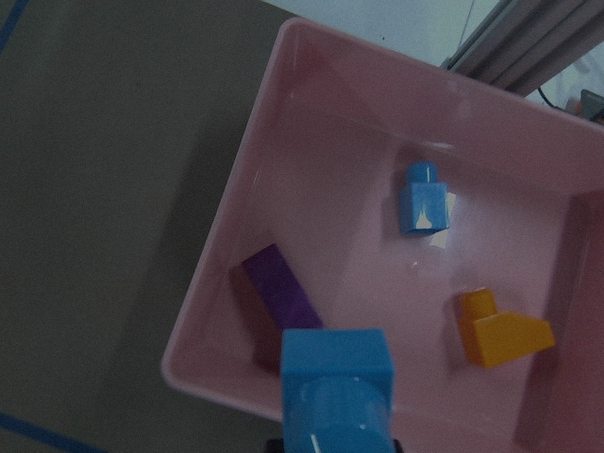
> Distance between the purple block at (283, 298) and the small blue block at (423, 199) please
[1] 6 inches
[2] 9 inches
1
